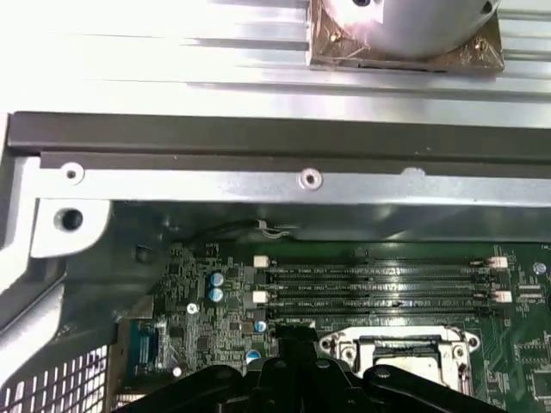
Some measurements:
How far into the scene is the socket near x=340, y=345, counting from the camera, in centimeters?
21.0 centimeters
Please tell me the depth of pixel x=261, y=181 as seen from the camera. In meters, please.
0.073 meters
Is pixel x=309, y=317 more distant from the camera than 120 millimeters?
yes
